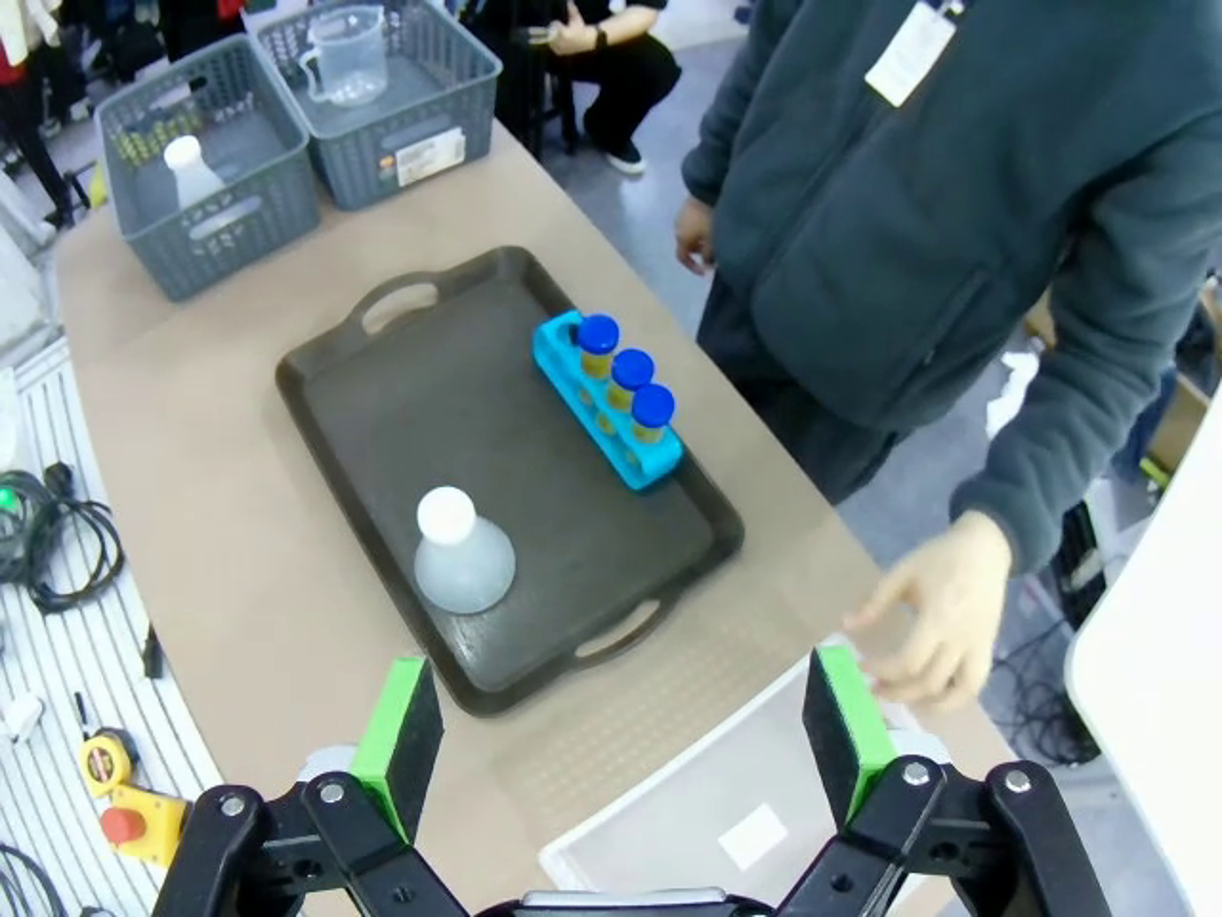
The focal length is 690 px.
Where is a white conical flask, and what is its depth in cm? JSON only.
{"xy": [464, 554], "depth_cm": 48.6}
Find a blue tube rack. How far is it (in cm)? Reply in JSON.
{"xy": [642, 463], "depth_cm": 57.7}
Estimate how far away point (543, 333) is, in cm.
61.2
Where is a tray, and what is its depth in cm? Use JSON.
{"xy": [413, 396], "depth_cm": 63.6}
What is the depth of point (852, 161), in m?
0.510
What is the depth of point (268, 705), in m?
0.514
